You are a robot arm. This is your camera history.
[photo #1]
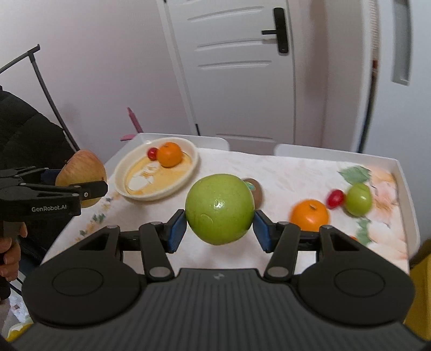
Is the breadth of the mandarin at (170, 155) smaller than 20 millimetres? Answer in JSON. {"answer": false}
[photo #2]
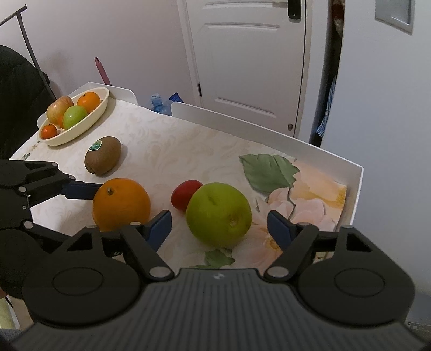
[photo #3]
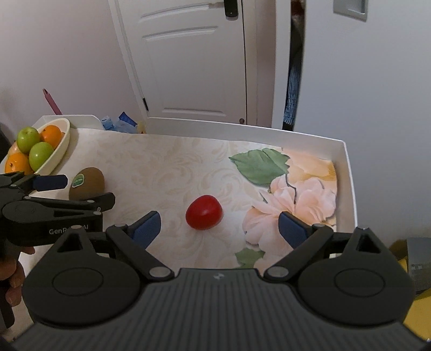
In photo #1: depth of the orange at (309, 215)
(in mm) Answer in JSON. {"answer_mm": 246}
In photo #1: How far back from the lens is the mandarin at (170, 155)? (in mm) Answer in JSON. {"answer_mm": 426}
